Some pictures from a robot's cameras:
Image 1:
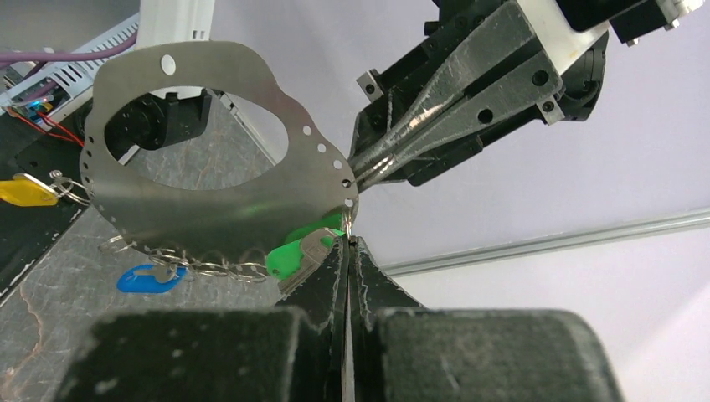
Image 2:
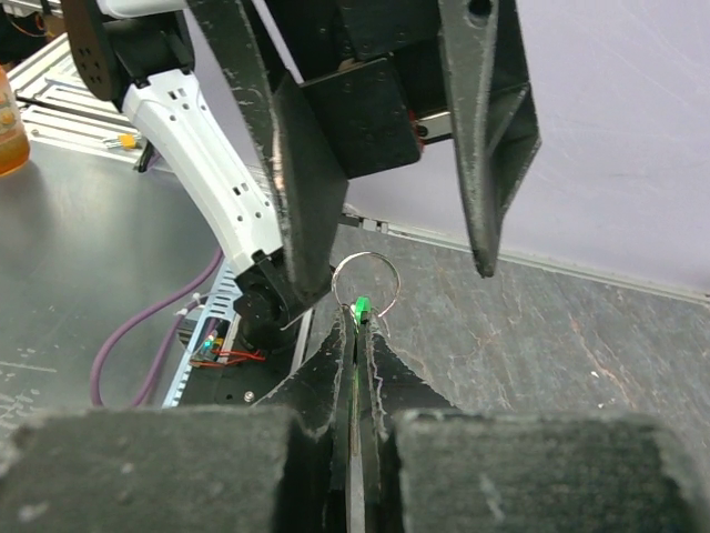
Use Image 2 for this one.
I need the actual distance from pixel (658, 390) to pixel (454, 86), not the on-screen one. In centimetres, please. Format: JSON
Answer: {"value_cm": 65.0}
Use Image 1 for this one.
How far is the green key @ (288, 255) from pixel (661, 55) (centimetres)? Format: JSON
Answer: {"value_cm": 71.8}
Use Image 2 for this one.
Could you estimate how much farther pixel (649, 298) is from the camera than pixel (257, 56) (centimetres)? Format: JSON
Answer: {"value_cm": 58.7}
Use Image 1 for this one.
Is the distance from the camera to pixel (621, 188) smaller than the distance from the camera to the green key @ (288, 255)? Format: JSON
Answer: {"value": false}
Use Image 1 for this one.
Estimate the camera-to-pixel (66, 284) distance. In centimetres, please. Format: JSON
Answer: {"value_cm": 37.9}
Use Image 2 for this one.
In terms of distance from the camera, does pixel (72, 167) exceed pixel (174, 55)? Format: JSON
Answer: {"value": true}
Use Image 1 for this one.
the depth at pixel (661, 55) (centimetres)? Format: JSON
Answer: {"value_cm": 57.7}
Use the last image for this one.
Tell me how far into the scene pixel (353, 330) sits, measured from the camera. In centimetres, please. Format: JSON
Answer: {"value_cm": 12.6}
